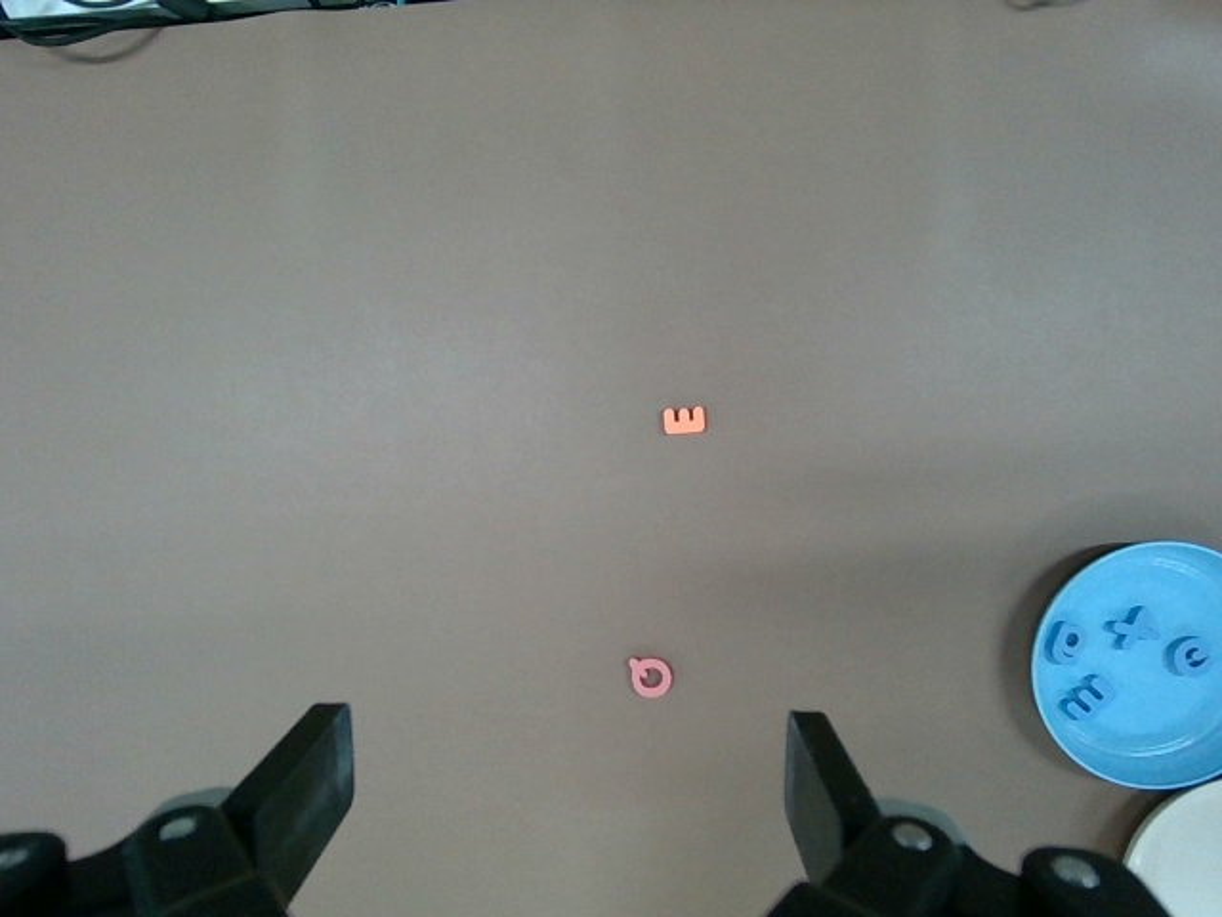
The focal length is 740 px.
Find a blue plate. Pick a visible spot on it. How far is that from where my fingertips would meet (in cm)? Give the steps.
Where the fingertips would meet: at (570, 746), depth ~ 16.4 cm
Blue plate: at (1127, 679), depth ~ 59.8 cm
Ahead = object depth - fingertip depth = 59.8 - 16.4 = 43.4 cm
Right of the fingertips ~ 42.7 cm
Down from the fingertips ~ 11.1 cm
Straight-line distance = sqrt(ahead**2 + right**2 + down**2) = sqrt(43.4**2 + 42.7**2 + 11.1**2) = 61.9 cm
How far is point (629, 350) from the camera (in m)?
0.60
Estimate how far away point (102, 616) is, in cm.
62.7
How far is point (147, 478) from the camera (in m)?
0.62
